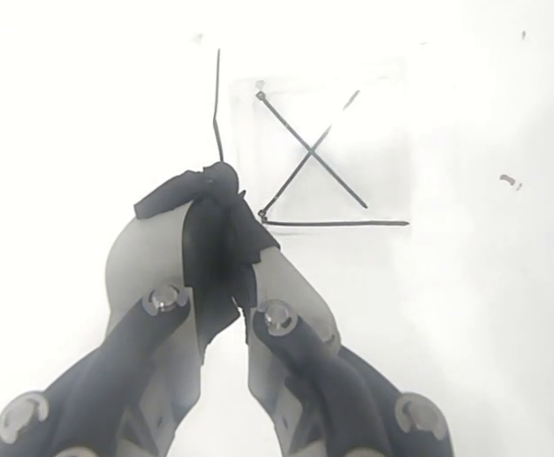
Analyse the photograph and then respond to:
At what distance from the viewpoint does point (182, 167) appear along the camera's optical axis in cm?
27.8

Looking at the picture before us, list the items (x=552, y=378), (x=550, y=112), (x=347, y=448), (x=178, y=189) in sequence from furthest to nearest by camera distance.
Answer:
(x=552, y=378) > (x=550, y=112) > (x=178, y=189) > (x=347, y=448)

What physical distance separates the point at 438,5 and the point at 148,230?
21.4 centimetres

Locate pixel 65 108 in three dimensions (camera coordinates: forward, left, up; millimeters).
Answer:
(285, 167, 95)

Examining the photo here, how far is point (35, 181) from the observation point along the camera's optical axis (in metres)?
0.302

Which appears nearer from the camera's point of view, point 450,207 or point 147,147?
point 450,207

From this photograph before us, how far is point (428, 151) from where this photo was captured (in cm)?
24.7

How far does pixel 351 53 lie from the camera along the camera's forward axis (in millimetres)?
244

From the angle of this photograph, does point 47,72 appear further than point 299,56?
Yes

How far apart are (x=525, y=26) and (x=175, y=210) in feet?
0.721

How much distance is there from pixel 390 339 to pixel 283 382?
0.204m

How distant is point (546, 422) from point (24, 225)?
39.7 centimetres

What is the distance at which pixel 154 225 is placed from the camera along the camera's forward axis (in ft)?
0.375

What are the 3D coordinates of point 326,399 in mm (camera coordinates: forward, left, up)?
(76, -8, -31)

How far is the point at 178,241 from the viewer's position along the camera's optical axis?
0.107 meters

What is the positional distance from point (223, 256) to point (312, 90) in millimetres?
164

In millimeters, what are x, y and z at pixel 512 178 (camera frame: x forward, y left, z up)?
(242, -129, 30)

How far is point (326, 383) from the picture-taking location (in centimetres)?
7.9

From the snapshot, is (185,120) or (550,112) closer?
(550,112)

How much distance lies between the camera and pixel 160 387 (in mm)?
85

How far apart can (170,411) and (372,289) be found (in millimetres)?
199

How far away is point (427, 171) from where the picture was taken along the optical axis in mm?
249

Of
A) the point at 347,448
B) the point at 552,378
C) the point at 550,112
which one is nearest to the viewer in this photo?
the point at 347,448
